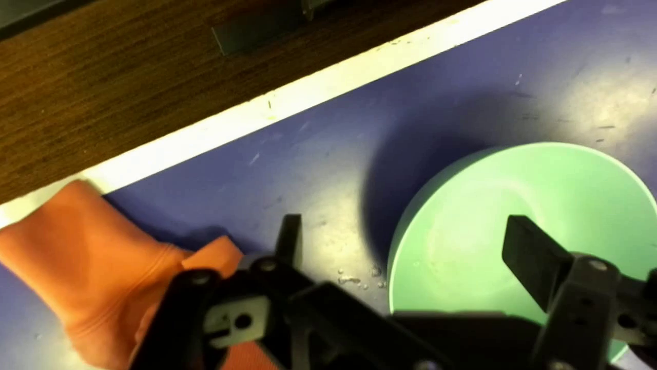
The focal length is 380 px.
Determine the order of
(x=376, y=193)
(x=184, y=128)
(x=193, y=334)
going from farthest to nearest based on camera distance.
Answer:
(x=376, y=193)
(x=184, y=128)
(x=193, y=334)

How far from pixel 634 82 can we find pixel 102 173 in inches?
15.00

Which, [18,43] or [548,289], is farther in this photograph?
[18,43]

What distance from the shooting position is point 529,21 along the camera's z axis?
25.7 cm

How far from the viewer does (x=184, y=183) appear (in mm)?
261

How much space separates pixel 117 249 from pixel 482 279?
26.2 centimetres

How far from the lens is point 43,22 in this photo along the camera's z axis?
2.911 ft

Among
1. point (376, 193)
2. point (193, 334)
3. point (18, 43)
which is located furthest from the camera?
point (18, 43)

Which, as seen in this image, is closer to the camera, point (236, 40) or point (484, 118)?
point (484, 118)

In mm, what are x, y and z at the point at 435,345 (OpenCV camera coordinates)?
(23, 35, 83)

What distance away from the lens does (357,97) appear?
0.26 m

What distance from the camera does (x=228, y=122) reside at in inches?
9.98

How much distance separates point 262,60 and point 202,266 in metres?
0.79

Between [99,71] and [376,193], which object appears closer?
[376,193]

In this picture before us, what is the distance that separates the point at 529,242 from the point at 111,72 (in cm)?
103.7

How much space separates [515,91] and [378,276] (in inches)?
6.59

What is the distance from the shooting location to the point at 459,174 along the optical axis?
0.20 metres

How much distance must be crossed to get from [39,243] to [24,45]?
94.0cm

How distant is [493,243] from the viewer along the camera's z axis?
0.29 meters

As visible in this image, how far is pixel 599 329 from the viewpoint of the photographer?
0.268 feet

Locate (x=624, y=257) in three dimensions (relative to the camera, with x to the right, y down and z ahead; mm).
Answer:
(193, 46, 248)

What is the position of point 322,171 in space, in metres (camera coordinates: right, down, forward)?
(-0.006, -0.011, 0.267)

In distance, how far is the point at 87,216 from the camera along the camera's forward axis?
24.0 cm
